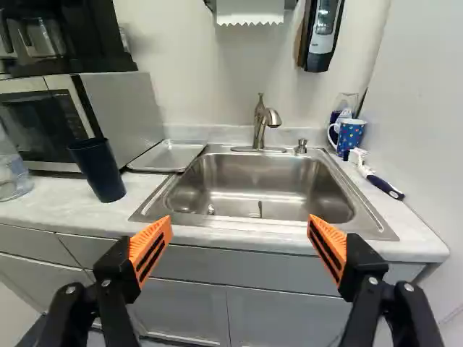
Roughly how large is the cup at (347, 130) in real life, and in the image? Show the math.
True span ≈ 11.0 cm
Edge pixels: (341, 120), (356, 146)
Span in pixels = √((356 − 341)² + (146 − 120)²) = 30 px
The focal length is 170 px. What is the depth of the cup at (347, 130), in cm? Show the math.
Depth = focal length × true span ÷ span in pixels = 170 × 11.0 ÷ 30 = 62.3 cm
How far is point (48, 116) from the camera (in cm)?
45.7
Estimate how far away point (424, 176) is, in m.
0.38
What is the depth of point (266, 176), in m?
0.74
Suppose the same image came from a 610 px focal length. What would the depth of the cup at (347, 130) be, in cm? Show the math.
Depth = focal length × true span ÷ span in pixels = 610 × 11.0 ÷ 30 = 223.7 cm
